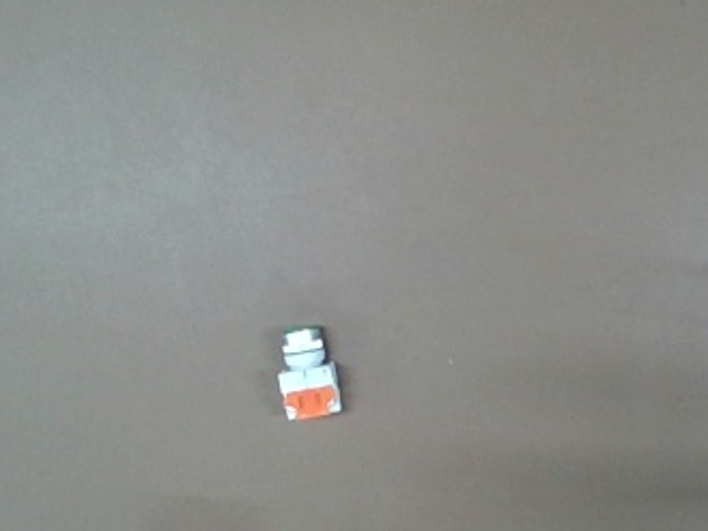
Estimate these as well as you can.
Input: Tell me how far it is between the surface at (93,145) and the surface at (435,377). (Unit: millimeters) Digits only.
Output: 293
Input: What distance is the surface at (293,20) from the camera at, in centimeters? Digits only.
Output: 61.1
